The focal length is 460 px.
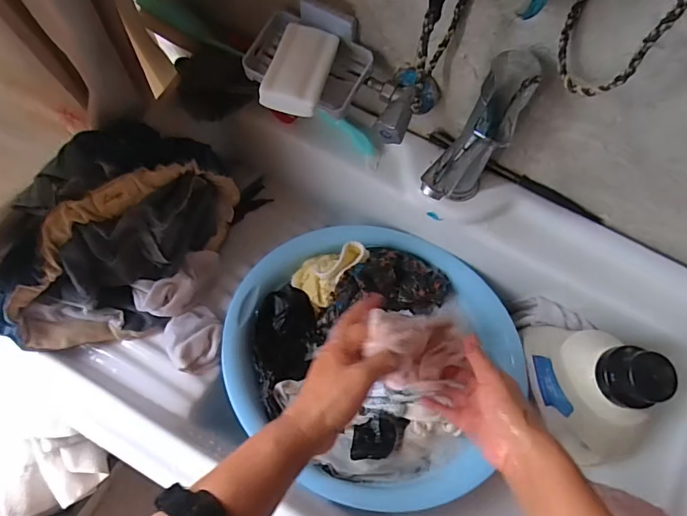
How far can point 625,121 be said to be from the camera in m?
0.42

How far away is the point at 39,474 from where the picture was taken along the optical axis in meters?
0.69

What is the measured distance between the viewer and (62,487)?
681mm

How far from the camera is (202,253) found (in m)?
0.62

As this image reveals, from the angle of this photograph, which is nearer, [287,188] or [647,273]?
[647,273]

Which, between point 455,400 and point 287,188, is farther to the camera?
point 287,188

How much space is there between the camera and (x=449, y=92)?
0.50 metres

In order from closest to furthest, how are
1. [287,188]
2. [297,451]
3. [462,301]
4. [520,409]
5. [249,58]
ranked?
[297,451] < [520,409] < [249,58] < [462,301] < [287,188]

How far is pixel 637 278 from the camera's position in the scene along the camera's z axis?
55.5cm

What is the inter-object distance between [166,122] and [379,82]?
1.077ft

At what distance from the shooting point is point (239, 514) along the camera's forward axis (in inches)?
13.02

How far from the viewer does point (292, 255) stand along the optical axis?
64.2 cm

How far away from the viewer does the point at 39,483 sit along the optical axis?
69.1 cm

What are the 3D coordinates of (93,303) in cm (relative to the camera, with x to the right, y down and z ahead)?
(-29.9, 5.4, 54.6)

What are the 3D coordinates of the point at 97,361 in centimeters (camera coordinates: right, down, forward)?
(-30.3, 12.7, 56.0)

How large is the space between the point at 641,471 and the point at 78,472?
0.76 meters

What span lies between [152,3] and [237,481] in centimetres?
56.7

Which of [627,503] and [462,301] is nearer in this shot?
[627,503]

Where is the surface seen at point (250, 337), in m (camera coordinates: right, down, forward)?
(-0.124, 0.106, 0.609)

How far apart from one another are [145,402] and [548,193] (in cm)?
54.9

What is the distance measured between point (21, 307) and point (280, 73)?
38.0cm

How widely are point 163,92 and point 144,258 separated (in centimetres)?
25.0

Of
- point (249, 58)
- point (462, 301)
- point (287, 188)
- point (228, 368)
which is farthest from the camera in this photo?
point (287, 188)
